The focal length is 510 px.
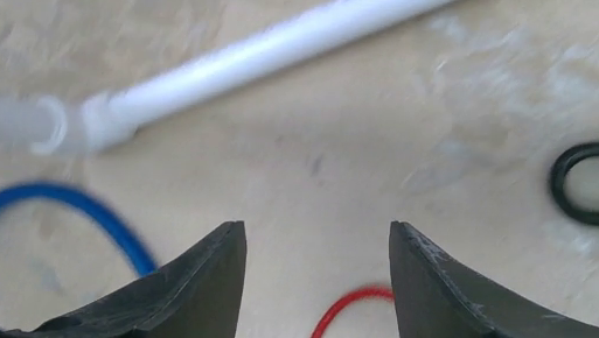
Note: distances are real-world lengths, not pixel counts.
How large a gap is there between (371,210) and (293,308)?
0.245ft

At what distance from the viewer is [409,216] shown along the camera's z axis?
10.94 inches

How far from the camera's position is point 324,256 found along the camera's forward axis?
0.295 m

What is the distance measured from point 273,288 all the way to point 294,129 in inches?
3.75

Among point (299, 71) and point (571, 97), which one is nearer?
point (571, 97)

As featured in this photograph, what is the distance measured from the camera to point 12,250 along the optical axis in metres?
0.381

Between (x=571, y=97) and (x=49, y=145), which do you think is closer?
(x=571, y=97)

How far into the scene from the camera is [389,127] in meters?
0.283

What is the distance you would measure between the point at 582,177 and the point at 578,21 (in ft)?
0.262

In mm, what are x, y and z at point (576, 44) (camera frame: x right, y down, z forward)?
(141, -63, 250)

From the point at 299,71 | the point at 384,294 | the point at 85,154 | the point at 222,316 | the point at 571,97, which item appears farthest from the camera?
the point at 85,154

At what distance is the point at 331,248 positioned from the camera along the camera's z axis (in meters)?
0.293

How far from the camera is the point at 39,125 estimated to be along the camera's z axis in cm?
29.5

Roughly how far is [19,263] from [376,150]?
0.905 feet

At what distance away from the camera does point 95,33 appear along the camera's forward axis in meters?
0.361

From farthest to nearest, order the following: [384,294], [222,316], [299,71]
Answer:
[299,71] → [384,294] → [222,316]

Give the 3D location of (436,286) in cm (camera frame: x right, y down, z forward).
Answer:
(2.5, 2.1, 9.3)

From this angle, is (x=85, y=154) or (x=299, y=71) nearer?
(x=299, y=71)

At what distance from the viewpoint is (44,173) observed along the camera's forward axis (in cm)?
37.2

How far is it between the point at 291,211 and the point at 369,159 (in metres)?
0.056

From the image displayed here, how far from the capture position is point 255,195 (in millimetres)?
312

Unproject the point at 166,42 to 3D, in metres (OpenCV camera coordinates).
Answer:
(-0.089, -0.085, 0.339)

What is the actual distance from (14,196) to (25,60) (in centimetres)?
10.2
